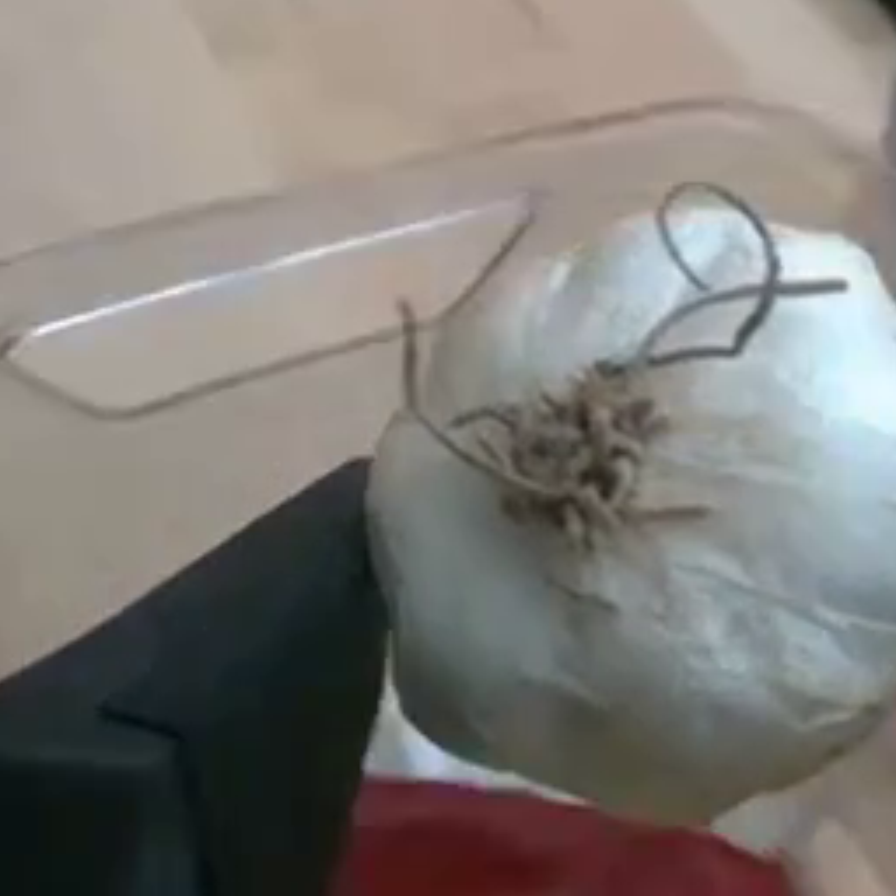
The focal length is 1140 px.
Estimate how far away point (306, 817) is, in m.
0.078
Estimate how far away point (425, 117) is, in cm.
30.1
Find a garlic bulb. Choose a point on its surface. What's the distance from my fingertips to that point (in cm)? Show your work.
Where the fingertips would meet: at (658, 509), depth ≈ 10.9 cm
Garlic bulb: at (687, 477), depth ≈ 8.6 cm
Forward = object depth − fingertip depth = 8.6 − 10.9 = -2.3 cm
Right of the fingertips ≈ 0.0 cm
Down from the fingertips ≈ -0.6 cm
Total distance = √(forward² + right² + down²) = √((-2.3)² + 0.0² + (-0.6)²) = 2.4 cm
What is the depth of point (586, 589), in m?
0.086
